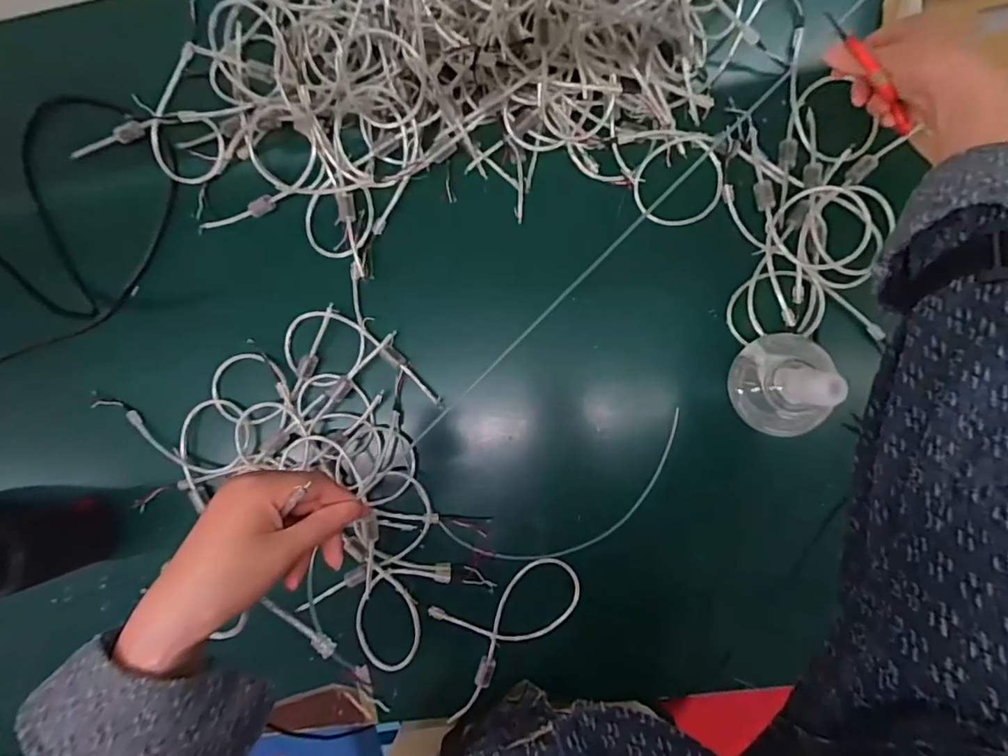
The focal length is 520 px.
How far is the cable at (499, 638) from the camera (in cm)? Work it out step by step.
Edges: (448, 718), (580, 596)
Physical span: about 18.2 cm
Span in pixels = sqrt((580 - 448)^2 + (718 - 596)^2) = 180 px
Distance = focal length * physical span / span in pixels = 520 * 18.2 / 180 = 52.6 cm
